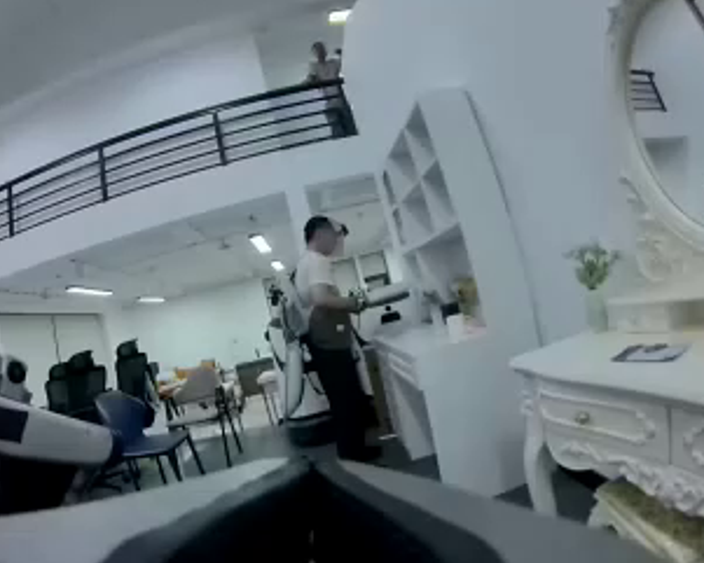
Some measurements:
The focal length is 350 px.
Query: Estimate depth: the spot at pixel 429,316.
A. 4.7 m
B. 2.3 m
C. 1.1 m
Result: B
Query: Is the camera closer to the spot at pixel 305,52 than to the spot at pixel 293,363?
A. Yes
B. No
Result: B
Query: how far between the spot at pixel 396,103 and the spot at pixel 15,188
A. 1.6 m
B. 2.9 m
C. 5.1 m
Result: C
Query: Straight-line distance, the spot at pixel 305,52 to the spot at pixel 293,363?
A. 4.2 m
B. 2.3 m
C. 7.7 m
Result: A
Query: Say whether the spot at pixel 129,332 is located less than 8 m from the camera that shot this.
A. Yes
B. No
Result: A
